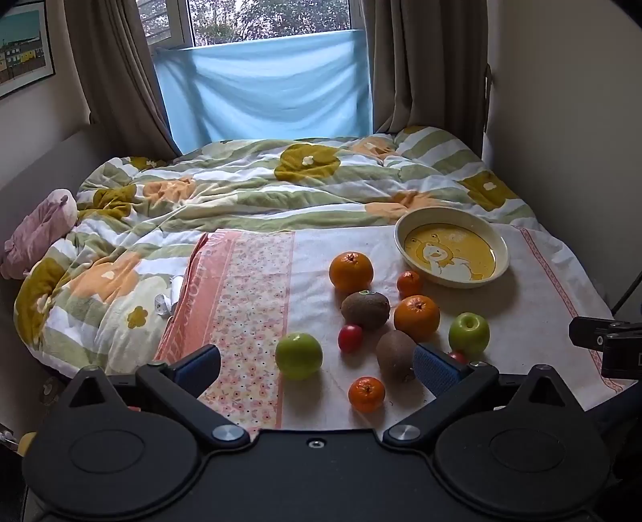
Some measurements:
Is the green apple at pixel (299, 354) sitting left or right of the bowl at pixel (417, 218) in the photo? left
In terms of width, is the green apple larger than 0.029 meters? Yes
The bowl at pixel (417, 218) stays where it is. Does the green apple need to move up or down in the image to get there? up
to bring the green apple to the bowl at pixel (417, 218), closer to camera or farther from camera? farther
